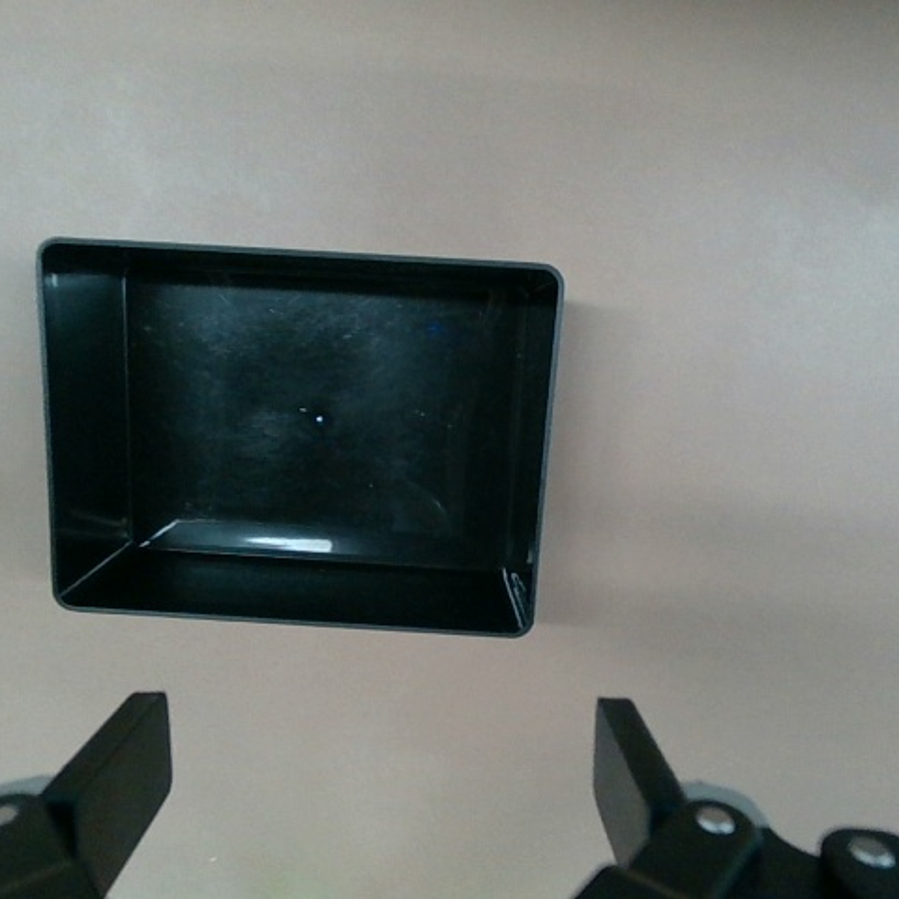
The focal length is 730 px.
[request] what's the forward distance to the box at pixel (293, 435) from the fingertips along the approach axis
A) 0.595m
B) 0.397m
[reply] B)
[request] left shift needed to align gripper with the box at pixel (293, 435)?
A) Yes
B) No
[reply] A)
